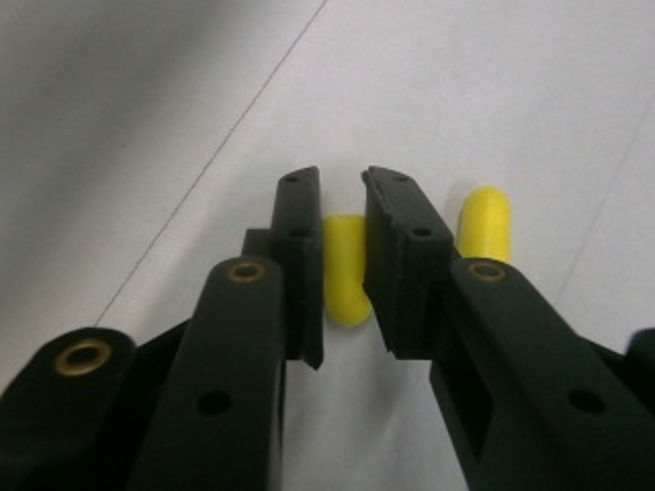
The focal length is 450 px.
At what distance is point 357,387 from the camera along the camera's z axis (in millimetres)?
103

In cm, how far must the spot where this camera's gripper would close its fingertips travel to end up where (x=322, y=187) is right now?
1.2

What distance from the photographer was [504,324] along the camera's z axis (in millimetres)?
63

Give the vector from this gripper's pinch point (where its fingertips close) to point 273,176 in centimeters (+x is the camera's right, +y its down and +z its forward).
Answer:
(-1.5, -1.3, 0.5)

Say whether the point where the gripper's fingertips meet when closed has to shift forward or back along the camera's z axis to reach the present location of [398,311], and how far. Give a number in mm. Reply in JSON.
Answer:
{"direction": "back", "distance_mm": 28}

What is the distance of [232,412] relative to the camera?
0.161 feet

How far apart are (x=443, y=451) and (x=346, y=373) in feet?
0.091

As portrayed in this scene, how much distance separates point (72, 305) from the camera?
10.2 cm

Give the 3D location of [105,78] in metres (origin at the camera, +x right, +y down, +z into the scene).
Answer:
(-0.059, -0.044, 0.115)

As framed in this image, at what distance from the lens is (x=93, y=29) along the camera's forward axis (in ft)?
0.385

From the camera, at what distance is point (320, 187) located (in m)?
0.102

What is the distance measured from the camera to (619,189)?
0.119 meters

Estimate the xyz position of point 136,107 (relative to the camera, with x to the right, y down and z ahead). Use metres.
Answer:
(-0.050, -0.036, 0.114)

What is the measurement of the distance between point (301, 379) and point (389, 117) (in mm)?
70

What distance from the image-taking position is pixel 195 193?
11.0 cm

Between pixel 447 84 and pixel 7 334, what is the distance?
0.415ft

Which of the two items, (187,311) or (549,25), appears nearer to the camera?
(187,311)

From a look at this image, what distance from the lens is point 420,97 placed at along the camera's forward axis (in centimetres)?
12.0

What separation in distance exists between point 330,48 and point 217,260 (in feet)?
0.215

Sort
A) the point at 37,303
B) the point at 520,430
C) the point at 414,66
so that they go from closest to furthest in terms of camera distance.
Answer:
the point at 520,430 → the point at 37,303 → the point at 414,66

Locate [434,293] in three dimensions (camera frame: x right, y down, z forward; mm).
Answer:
(19, 8, 79)

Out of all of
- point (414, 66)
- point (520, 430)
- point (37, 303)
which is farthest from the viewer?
point (414, 66)

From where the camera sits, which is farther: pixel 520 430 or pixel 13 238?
pixel 13 238

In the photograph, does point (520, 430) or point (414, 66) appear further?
point (414, 66)

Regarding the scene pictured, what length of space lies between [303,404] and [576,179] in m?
0.090

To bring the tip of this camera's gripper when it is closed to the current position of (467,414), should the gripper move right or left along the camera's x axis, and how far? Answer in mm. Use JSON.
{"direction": "right", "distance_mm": 21}

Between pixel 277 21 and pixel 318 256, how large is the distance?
0.251ft
